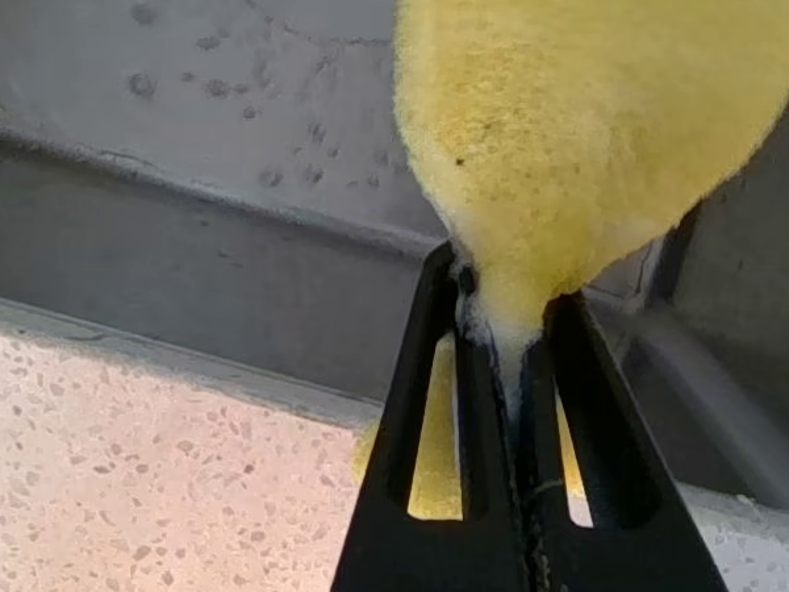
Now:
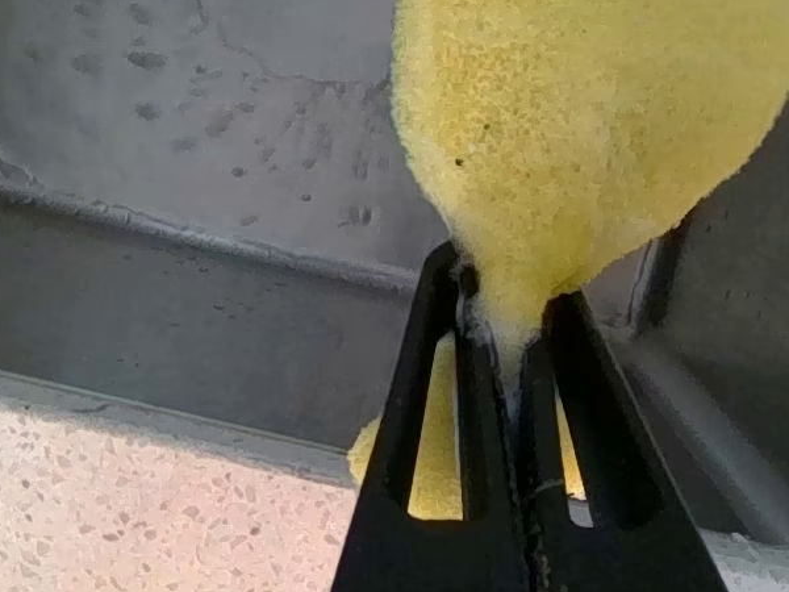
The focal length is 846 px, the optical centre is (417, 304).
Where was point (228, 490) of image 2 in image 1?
[223, 425]
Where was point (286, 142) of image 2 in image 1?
[297, 97]
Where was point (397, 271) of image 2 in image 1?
[405, 234]
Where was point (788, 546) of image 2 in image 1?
out of view
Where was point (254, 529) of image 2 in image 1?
[248, 467]
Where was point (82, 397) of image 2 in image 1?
[78, 326]
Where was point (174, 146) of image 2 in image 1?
[184, 97]
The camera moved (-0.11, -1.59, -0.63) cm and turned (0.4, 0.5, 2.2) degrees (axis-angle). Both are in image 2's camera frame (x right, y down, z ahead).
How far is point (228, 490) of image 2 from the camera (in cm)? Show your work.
Match in image 1: (223, 425)
Lens distortion: small
Without the rotation = (223, 425) rotated by (-0.4, -0.5, -2.2) degrees = (220, 439)
Disparity in y = 439 − 490 = -51 px
Pixels from centre = 439 − 304 = 135 px
Depth = (focal length × move down − pixels from centre × move ahead) ÷ disparity = (846 × (-1.59) − 135 × (-0.63)) ÷ (-51) = (-1345.14 − (-85.05)) ÷ (-51) = -1260.09 ÷ (-51) = 24.7 cm
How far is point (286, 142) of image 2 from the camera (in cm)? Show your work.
Match in image 1: (297, 97)
Lens distortion: small
Without the rotation = (297, 97) rotated by (-0.4, -0.5, -2.2) degrees = (282, 108)
Disparity in y = 108 − 142 = -34 px
Pixels from centre = 108 − 304 = -196 px
Depth = (focal length × move down − pixels from centre × move ahead) ÷ disparity = (846 × (-1.59) − (-196) × (-0.63)) ÷ (-34) = (-1345.14 − 123.48) ÷ (-34) = -1468.62 ÷ (-34) = 43.2 cm
